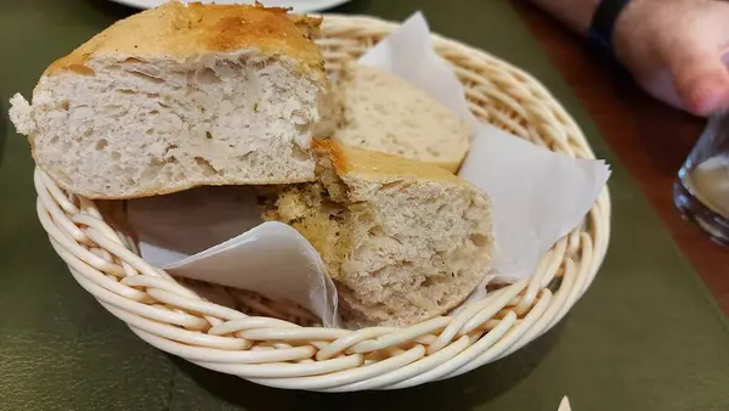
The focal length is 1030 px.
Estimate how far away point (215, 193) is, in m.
0.453
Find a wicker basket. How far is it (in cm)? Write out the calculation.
Pixel: (340, 347)
Edges: (112, 313), (608, 210)
Apparent span = √((608 − 112)² + (313 − 210)²) = 507 px
Actual span ≈ 18.9 cm
Distance = focal length × actual span / apparent span = 1030 × 18.9 / 507 = 38.4 cm
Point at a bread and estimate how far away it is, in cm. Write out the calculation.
Pixel: (391, 232)
Edges: (289, 186), (479, 281)
Apparent span = √((479 − 289)² + (281 − 186)²) = 212 px
Actual span ≈ 8.6 cm
Distance = focal length × actual span / apparent span = 1030 × 8.6 / 212 = 41.8 cm
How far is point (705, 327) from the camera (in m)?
0.461
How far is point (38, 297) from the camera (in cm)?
43.7
